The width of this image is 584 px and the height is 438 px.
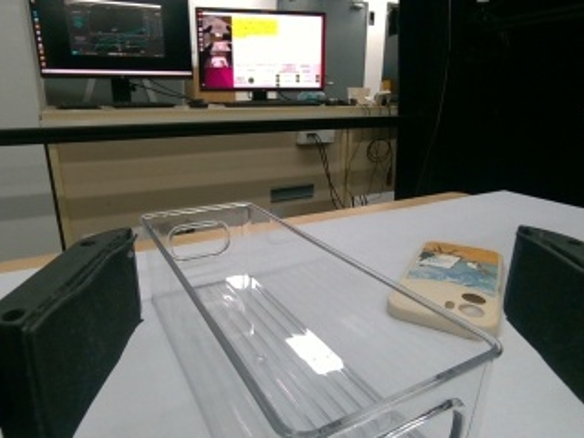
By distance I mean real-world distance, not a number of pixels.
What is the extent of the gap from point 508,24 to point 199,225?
1.543 meters

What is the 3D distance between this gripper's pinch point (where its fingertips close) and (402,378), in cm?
13.6

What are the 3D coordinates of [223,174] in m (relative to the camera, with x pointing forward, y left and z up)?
(1.573, 0.274, 0.179)

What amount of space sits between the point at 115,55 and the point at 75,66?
16.4 centimetres

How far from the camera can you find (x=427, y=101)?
5.122 ft

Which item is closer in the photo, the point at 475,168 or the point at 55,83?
the point at 475,168

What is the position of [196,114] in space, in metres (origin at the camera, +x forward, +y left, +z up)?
(1.451, 0.355, 0.388)

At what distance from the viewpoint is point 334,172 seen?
5.981 ft

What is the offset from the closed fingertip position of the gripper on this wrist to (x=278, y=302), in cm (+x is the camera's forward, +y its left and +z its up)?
(22.0, 1.7, -6.2)

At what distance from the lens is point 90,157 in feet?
4.341

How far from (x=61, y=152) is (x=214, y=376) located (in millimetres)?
1320

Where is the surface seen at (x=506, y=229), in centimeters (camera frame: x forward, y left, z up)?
(52.4, -28.0, -1.3)

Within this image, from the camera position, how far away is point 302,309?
302 mm

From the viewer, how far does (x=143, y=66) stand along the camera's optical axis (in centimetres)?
167.5

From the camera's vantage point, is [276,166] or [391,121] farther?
[276,166]

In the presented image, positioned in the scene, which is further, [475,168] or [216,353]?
[475,168]

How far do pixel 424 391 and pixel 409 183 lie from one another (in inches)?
63.33

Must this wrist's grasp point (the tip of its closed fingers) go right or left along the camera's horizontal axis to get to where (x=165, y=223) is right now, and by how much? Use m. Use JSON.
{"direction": "left", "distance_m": 0.110}

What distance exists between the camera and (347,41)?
344.0cm

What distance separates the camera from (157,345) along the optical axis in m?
0.277

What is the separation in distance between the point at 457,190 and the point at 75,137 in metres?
1.421

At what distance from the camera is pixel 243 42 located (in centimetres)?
180.8

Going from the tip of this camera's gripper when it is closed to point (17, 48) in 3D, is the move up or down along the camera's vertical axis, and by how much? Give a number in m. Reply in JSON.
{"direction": "up", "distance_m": 0.509}

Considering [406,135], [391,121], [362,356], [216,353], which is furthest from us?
[406,135]

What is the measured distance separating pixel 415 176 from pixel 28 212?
1.427m

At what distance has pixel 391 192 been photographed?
79.49 inches

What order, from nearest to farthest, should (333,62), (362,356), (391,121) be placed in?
(362,356)
(391,121)
(333,62)
